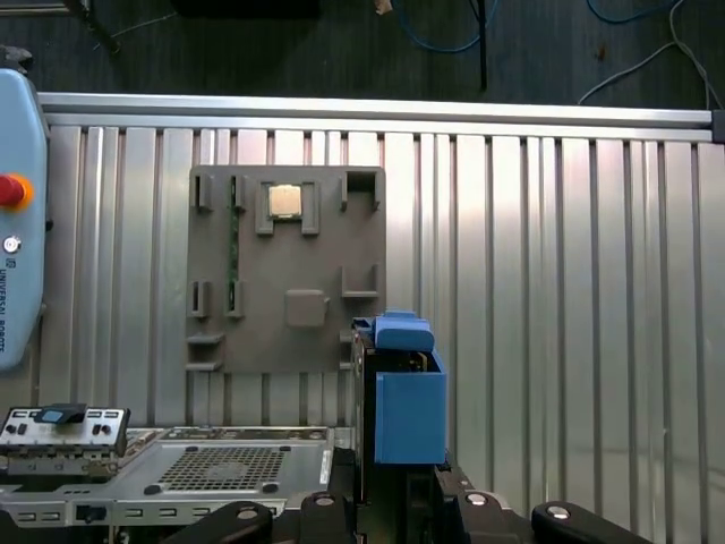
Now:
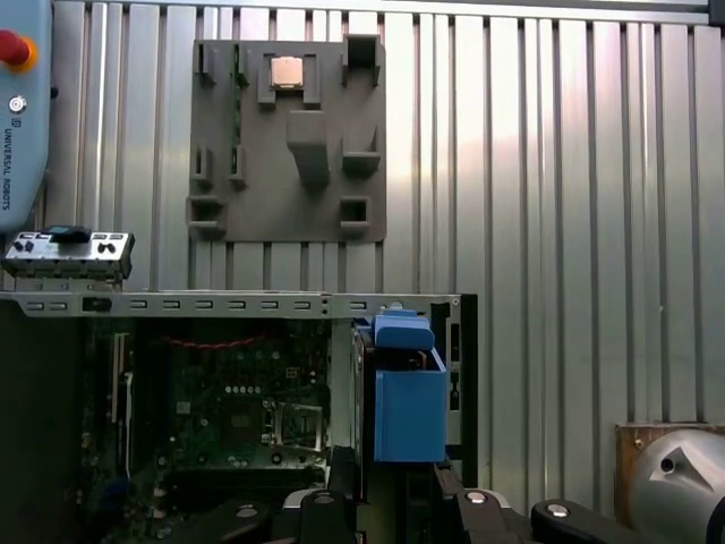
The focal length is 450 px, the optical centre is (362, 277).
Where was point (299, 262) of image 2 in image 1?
[298, 393]
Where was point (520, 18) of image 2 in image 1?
[522, 137]
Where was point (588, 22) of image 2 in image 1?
[591, 139]
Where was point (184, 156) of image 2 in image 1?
[180, 285]
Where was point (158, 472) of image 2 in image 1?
out of view
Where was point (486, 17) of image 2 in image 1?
[488, 136]
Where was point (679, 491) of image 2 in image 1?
out of view
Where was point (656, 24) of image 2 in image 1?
[659, 141]
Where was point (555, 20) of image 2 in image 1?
[558, 139]
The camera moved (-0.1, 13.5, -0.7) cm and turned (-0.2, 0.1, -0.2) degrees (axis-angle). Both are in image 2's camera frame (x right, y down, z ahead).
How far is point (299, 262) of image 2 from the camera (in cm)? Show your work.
In image 1: (298, 393)
Lens distortion: small
With the camera's turn undone = (298, 393) rotated by (0.2, -0.1, 0.2) degrees = (297, 391)
Shift in y = 391 - 262 = 129 px
Pixels from centre = 391 - 277 = 114 px
Depth = (focal length * move down - pixels from centre * move ahead) / shift = (450 * 13.5 - 114 * (-0.7)) / 129 = (6075 - (-79.8)) / 129 = 6154.8 / 129 = 47.7 cm
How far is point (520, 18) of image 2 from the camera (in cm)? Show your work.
In image 1: (522, 137)
Lens distortion: small
With the camera's turn undone = (522, 137) rotated by (0.2, -0.1, 0.2) degrees = (522, 136)
Shift in y = 136 - 18 = 118 px
Pixels from centre = 136 - 277 = -141 px
Depth = (focal length * move down - pixels from centre * move ahead) / shift = (450 * 13.5 - (-141) * (-0.7)) / 118 = (6075 - 98.7) / 118 = 5976.3 / 118 = 50.6 cm
